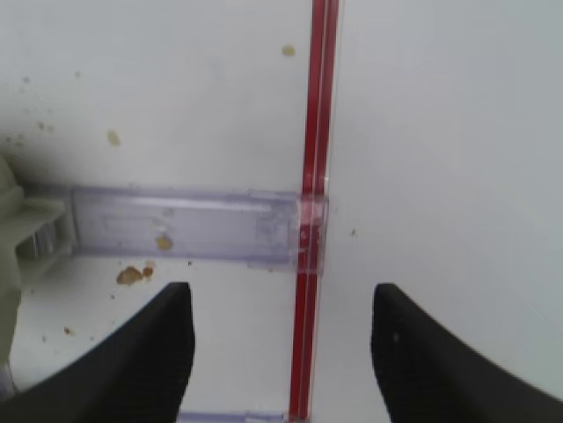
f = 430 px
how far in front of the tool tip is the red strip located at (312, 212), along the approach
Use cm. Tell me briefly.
The approach-axis offset between the TCP and the red strip located at (312, 212) is 8.5 cm.
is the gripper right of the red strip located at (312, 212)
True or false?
False.
